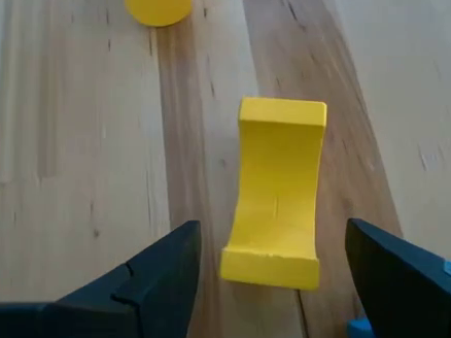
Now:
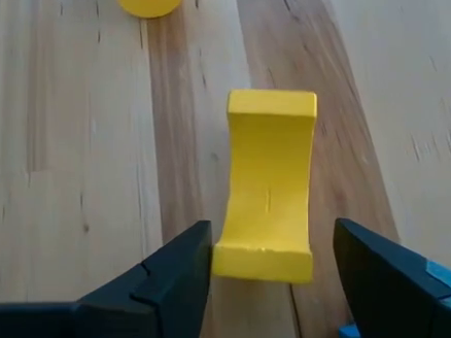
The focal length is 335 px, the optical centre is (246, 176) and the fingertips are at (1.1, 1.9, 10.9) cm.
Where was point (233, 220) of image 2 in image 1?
[241, 226]
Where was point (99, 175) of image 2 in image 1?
[109, 181]
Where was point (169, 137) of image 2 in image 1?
[178, 144]
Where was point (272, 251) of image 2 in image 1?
[280, 256]
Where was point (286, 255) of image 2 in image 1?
[294, 261]
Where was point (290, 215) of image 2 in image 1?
[298, 223]
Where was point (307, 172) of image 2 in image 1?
[315, 180]
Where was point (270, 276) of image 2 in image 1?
[277, 282]
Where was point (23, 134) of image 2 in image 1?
[34, 141]
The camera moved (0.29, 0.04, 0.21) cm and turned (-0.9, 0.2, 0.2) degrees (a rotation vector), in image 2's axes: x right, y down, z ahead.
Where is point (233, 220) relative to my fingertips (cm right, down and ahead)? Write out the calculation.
Match in image 1: (241, 226)
Lens distortion: small
Corrected for the turn = (241, 226) rotated by (0.9, -0.2, -0.2) degrees = (240, 221)
Parallax in x = 240 - 233 = 7 px, too small to triangulate
Depth by eye ≈ 10.6 cm
Right of the camera = (x - centre x) × depth / focal length = (233 - 246) × 10.6 / 335 = -0.4 cm
Down from the camera = (y - centre y) × depth / focal length = (220 - 176) × 10.6 / 335 = 1.4 cm
From the fingertips = (right, down, depth) - fingertips = (-0.4, 1.4, 10.6) - (1.1, 1.9, 10.9) = (-1.5, -0.5, -0.3) cm
Would the fingertips close on that exact spot? yes
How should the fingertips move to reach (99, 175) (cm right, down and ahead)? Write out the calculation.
Match in image 1: (109, 181)
Lens distortion: small
Corrected for the turn = (109, 181) rotated by (0.9, -0.2, -0.2) degrees = (108, 176)
Parallax in x = 108 - 99 = 9 px, too small to triangulate
Depth by eye ≈ 13.8 cm
Right of the camera = (x - centre x) × depth / focal length = (99 - 246) × 13.8 / 335 = -6.1 cm
Down from the camera = (y - centre y) × depth / focal length = (175 - 176) × 13.8 / 335 = 0.0 cm
From the fingertips = (right, down, depth) - fingertips = (-6.1, 0.0, 13.8) - (1.1, 1.9, 10.9) = (-7.2, -1.9, 2.9) cm
Would the fingertips close on that exact spot? no
